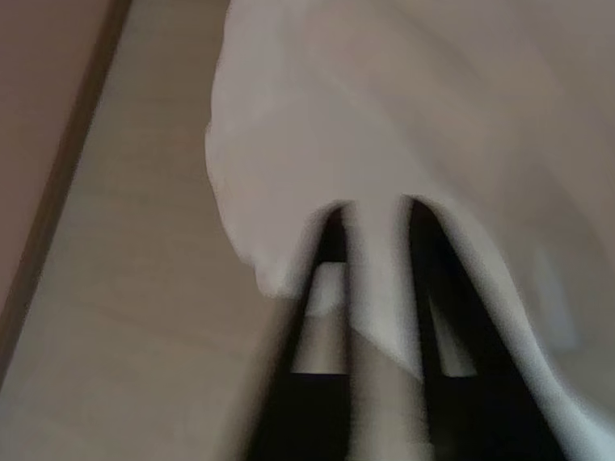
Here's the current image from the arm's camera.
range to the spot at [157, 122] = 35.8 in
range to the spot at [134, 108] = 36.9 in
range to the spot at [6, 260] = 36.3 in
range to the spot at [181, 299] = 32.2 in
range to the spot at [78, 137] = 38.2 in
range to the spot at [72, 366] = 34.3 in
